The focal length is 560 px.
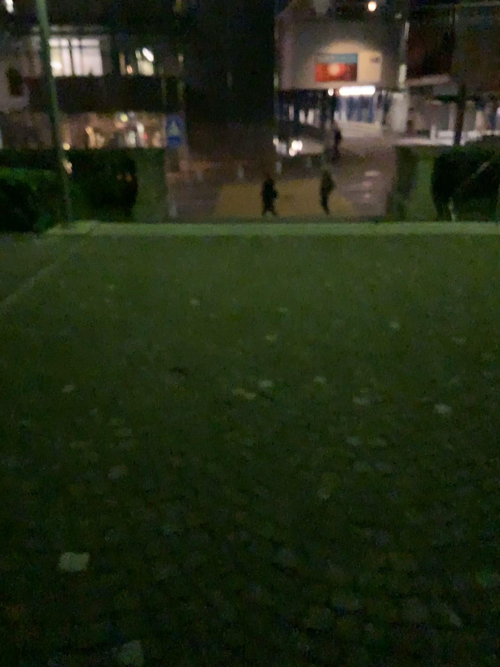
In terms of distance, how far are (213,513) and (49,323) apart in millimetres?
2591

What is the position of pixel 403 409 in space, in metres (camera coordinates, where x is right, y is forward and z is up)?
(0.82, 3.01, -0.44)

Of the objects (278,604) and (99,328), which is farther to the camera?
(99,328)

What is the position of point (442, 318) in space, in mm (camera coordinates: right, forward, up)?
(1474, 4297, 63)

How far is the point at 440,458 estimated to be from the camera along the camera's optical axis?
2.57 m

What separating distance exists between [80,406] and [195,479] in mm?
934

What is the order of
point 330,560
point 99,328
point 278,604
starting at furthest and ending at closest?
point 99,328, point 330,560, point 278,604

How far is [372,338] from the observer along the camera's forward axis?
394cm

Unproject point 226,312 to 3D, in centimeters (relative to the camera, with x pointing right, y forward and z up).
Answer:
(-18, 450, 11)

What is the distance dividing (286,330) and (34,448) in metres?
2.00

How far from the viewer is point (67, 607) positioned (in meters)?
1.81

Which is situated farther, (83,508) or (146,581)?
(83,508)

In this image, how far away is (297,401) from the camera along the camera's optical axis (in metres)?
3.11

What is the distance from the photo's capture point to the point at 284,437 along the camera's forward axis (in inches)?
109

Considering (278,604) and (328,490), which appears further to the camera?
(328,490)

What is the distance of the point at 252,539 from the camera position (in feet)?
6.88

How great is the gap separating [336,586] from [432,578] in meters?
0.34

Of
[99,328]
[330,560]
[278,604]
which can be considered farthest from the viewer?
[99,328]

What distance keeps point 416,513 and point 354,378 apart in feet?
4.00

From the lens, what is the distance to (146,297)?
4.90m

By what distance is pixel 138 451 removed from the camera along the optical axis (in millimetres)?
2658

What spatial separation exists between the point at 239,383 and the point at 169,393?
419mm

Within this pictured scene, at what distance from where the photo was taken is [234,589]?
1.88 meters
